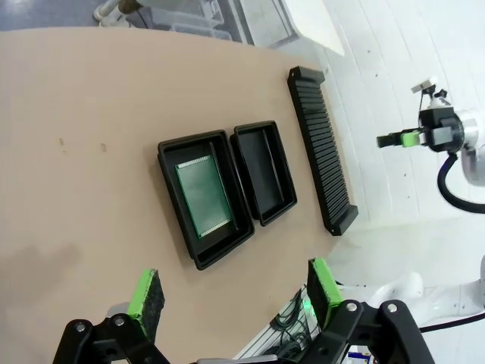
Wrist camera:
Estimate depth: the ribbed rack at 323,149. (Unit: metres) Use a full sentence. The distance from the camera to the ribbed rack at 323,149 is 0.755 m.
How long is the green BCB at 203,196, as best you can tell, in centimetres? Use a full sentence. The maximum extent of the green BCB at 203,196 is roughly 11.7 cm.
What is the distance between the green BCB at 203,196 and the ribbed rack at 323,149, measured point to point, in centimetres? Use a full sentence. The ribbed rack at 323,149 lies at a distance from the green BCB at 203,196 of about 45.3 cm.
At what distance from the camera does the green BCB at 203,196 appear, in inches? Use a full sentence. The range from the camera to the green BCB at 203,196 is 17.1 in.
